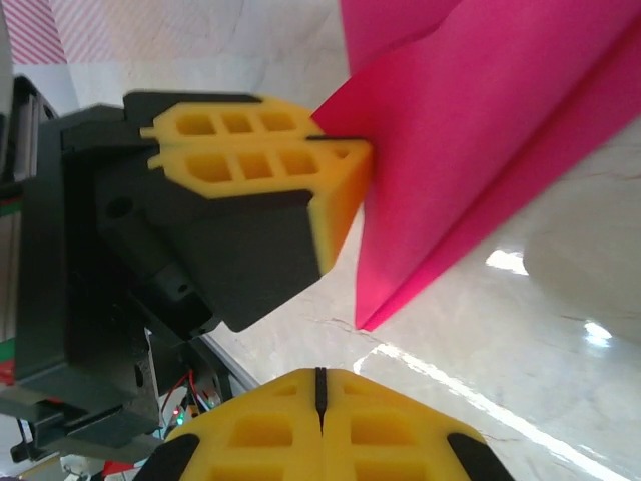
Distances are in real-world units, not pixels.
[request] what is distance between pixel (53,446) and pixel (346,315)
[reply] 11.0 centimeters
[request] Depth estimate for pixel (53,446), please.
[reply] 8.2 centimeters
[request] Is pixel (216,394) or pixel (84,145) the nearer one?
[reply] Pixel (84,145)
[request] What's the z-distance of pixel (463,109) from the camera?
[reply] 8.6 centimeters
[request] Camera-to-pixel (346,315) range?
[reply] 16.8 centimeters
